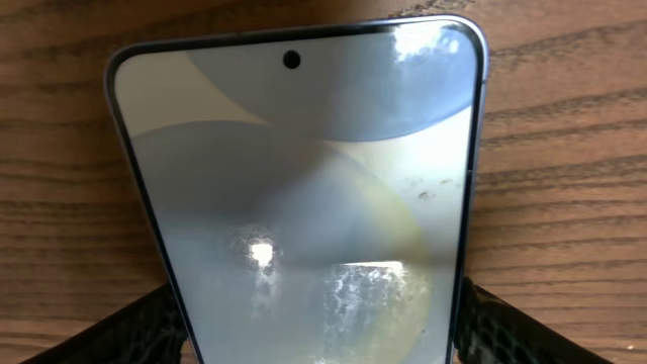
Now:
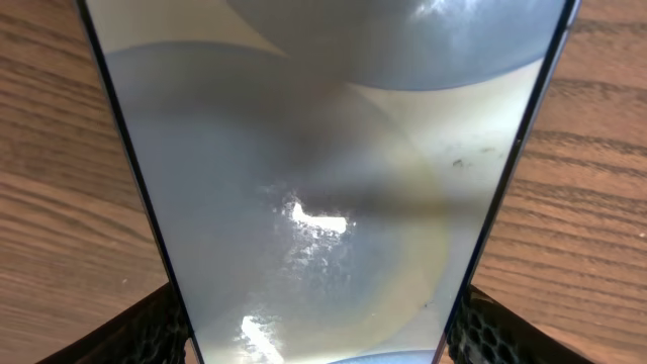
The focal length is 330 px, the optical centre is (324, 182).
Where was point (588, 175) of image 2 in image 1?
[629, 138]
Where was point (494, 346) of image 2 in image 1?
on the gripper
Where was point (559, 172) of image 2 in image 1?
[590, 145]
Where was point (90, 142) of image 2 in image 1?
[61, 261]
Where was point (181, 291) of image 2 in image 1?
on the gripper
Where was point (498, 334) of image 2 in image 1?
on the gripper
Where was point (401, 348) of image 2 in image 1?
out of view
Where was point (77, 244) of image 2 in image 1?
out of view
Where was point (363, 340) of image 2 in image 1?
out of view
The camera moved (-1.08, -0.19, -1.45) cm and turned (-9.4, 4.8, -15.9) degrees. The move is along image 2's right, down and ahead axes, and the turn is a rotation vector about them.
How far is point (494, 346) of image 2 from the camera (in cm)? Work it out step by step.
Match in image 1: it moves with the camera, so can't triangulate
Depth ≈ 7.3 cm
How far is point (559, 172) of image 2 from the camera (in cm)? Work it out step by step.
Match in image 1: (590, 145)
Lens distortion: small
With the camera's turn undone = (590, 145) rotated by (9.4, -4.8, 15.9) degrees = (558, 162)
Parallax in y = 162 − 172 = -10 px
Pixels from centre = 162 − 182 = -20 px
Depth = (focal length × move down − pixels from centre × move ahead) ÷ parallax = (330 × (-0.19) − (-20) × (-1.45)) ÷ (-10) = (-62.7 − 29) ÷ (-10) = -91.7 ÷ (-10) = 9.2 cm
